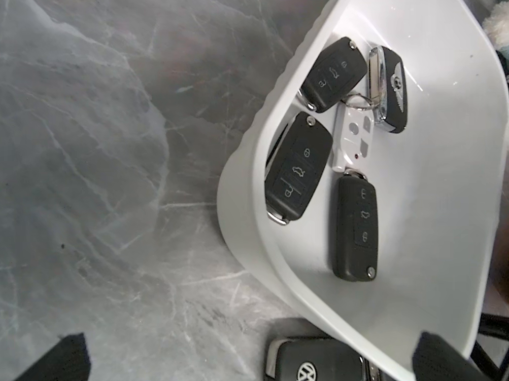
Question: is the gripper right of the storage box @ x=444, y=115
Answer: Nope

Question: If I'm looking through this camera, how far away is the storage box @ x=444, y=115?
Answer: 28.9 cm

